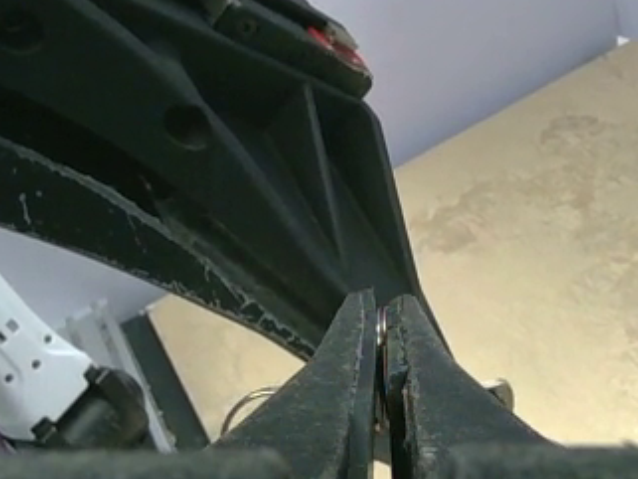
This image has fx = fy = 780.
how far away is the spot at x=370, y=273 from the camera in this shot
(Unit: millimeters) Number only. 169
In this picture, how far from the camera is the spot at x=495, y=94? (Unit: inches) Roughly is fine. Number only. 39
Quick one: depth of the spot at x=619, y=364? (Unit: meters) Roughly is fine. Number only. 0.60
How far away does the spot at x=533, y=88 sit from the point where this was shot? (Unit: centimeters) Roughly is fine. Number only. 101
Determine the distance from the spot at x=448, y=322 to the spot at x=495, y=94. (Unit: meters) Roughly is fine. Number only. 0.40
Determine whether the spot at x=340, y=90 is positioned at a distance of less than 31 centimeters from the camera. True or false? True.
